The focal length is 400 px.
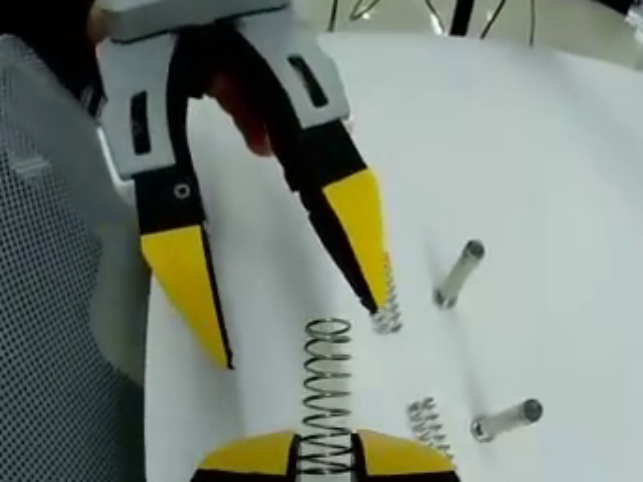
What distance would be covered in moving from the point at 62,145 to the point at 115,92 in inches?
4.85

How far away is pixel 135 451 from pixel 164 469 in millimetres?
46

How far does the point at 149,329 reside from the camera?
229 mm

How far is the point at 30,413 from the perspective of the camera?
15.1cm

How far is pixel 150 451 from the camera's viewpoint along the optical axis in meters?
0.186

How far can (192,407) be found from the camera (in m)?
0.202

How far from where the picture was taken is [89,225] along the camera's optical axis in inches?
8.92

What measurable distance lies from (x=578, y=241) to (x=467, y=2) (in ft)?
2.019

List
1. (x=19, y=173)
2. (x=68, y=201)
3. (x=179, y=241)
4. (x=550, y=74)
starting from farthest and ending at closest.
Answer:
(x=550, y=74), (x=68, y=201), (x=19, y=173), (x=179, y=241)

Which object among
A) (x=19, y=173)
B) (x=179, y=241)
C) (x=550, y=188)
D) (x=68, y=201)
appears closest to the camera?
(x=179, y=241)

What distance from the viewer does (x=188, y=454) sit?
0.610 feet

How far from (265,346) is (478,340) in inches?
5.15

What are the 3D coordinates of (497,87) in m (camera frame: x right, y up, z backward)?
(0.199, 0.176, -0.396)

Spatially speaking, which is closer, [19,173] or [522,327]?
[19,173]

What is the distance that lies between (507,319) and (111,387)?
0.842 ft

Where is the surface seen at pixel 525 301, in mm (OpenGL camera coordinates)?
(139, -39, -243)

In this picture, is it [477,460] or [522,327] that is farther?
[522,327]

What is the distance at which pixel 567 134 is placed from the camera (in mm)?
356

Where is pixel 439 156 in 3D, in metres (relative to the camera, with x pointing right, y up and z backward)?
(0.100, 0.072, -0.321)

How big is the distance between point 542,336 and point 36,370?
0.305 meters

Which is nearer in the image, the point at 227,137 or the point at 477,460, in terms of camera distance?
the point at 477,460

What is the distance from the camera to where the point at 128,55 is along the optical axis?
0.125 m

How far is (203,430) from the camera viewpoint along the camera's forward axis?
194mm
